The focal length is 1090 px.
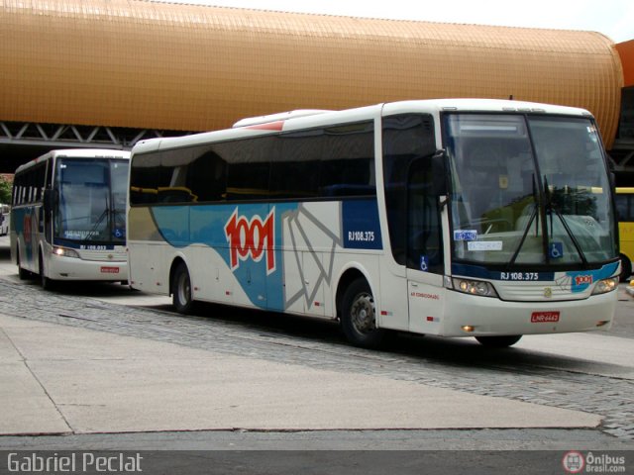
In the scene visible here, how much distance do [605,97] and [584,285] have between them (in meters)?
45.9

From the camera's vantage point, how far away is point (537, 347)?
1499cm

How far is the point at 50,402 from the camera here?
29.5ft

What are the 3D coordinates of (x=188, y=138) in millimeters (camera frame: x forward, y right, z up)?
(19000, -2232, 1732)

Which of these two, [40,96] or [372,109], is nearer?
[372,109]

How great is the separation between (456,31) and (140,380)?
4854 centimetres

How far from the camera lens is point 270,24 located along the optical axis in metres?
54.5

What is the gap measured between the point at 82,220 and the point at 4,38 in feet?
98.3

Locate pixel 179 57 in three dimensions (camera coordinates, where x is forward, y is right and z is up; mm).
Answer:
(53125, -6674, 8746)

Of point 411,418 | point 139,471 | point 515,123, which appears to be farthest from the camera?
point 515,123

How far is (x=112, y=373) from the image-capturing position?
10.8 m

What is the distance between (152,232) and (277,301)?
5.16m

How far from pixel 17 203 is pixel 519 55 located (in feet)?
106

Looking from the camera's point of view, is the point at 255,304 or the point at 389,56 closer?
the point at 255,304

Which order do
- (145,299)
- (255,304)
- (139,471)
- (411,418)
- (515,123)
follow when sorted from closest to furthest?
(139,471), (411,418), (515,123), (255,304), (145,299)

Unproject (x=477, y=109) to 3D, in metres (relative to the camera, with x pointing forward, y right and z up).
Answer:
(12.33, 1.82, 1.45)

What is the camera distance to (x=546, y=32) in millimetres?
58000

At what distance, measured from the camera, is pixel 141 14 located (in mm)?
53156

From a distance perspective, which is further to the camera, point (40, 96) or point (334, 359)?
point (40, 96)

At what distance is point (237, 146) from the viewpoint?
17.1 meters

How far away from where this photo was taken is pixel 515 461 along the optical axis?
7137 mm

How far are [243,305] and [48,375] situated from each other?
645 cm

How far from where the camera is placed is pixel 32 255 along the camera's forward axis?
27.4m
